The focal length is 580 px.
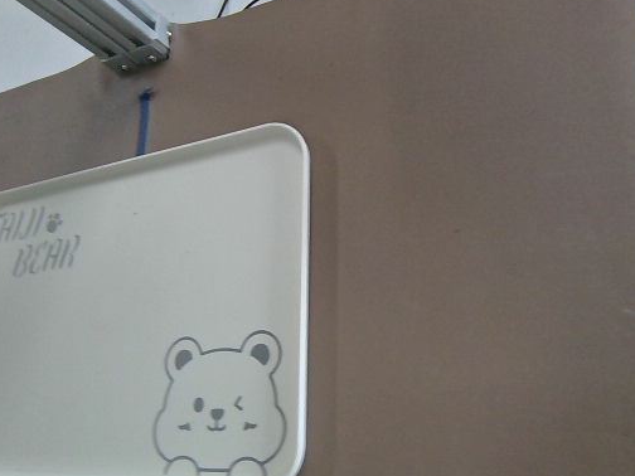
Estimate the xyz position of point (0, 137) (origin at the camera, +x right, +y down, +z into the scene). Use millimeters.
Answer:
(-330, -104, 629)

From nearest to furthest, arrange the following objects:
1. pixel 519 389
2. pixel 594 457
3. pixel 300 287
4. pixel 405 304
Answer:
pixel 594 457
pixel 519 389
pixel 405 304
pixel 300 287

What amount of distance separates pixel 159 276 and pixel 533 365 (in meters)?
0.295

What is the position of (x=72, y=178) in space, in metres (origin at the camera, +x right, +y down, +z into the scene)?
(-0.223, -0.054, 0.545)

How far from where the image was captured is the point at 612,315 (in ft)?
1.039

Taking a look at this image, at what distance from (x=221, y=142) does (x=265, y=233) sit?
92 millimetres

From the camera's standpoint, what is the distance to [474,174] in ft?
1.240

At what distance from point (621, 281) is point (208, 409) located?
28.6 cm

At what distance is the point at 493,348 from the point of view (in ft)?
1.119

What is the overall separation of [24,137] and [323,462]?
0.456 meters

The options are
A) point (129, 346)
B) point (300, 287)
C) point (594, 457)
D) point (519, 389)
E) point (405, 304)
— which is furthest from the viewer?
point (129, 346)

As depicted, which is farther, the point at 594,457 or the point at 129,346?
the point at 129,346

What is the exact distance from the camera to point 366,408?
36.6 centimetres

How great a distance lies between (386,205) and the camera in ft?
1.315

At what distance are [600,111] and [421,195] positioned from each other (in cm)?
12.1

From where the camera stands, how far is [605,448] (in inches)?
11.80

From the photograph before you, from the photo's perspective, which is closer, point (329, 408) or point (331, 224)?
point (329, 408)

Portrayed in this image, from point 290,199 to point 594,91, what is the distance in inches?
8.54

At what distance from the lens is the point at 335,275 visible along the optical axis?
0.403m

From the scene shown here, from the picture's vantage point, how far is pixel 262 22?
50.3 centimetres

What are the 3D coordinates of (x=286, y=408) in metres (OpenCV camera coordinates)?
(-0.021, 0.115, 0.389)

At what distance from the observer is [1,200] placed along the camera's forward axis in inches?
23.21
